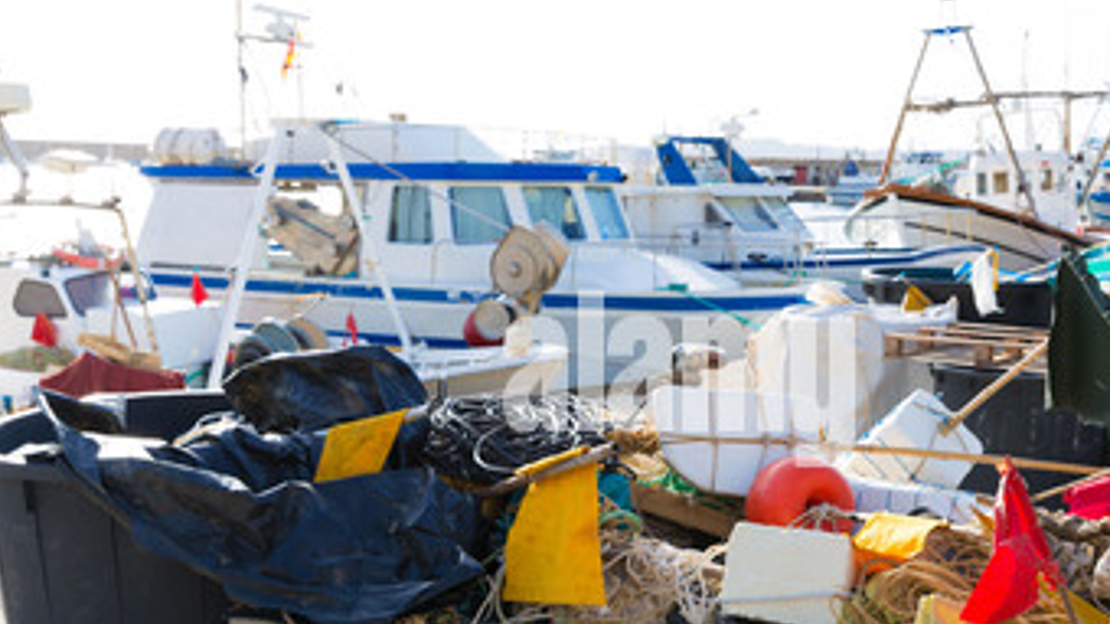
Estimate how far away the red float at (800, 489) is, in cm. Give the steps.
Opposite edges: (746, 496), (856, 506)
Real size ≈ 32.2 cm
Apparent size = √((856 - 746)² + (506 - 496)²) = 110 px
Focal length ≈ 1220 px
Distance from the camera = focal length · real size / apparent size = 1220 · 32.2 / 110 = 357.1 cm
